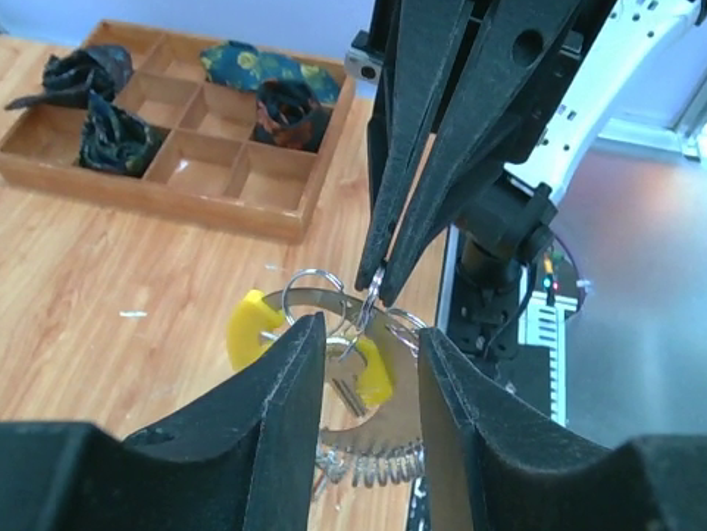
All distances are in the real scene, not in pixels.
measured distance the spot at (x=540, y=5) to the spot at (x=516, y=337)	46.1 cm
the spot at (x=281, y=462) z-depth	8.6 cm
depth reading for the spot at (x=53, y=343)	55.1 cm
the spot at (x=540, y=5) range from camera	14.7 cm
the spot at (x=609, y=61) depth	46.0 cm
